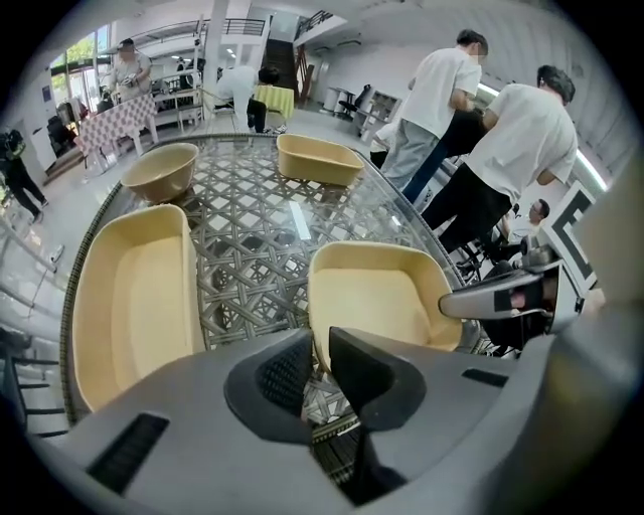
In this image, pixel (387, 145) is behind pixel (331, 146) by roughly 1.15m.
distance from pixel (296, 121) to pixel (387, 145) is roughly 2.40m
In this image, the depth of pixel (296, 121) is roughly 2.69m.
